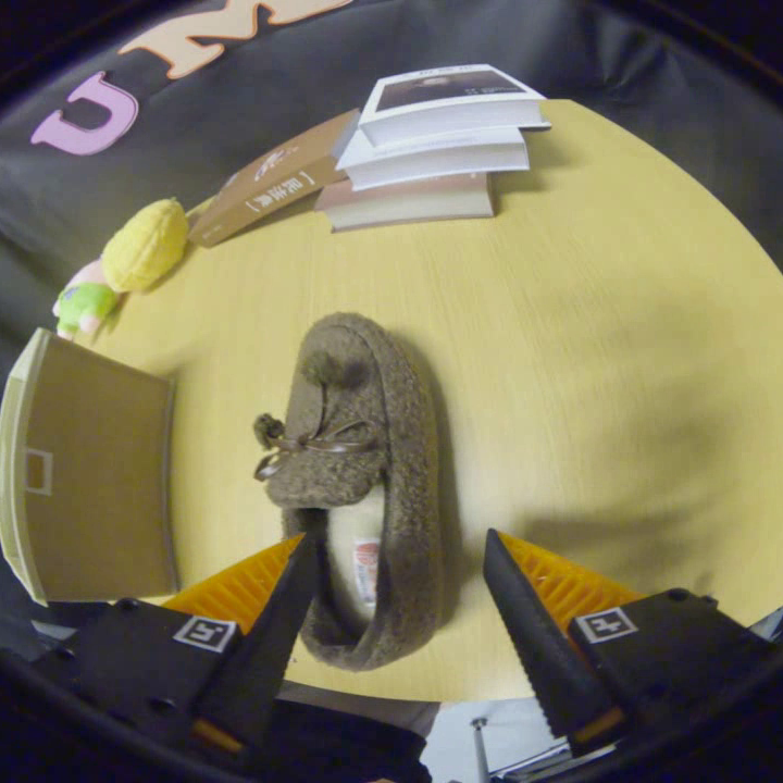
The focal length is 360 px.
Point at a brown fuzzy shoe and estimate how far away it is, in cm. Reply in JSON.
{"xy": [347, 471], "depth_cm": 15.6}
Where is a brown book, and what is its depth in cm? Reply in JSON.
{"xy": [289, 172], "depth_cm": 28.7}
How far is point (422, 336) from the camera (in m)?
0.25
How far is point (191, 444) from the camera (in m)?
0.30
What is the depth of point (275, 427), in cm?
18.5
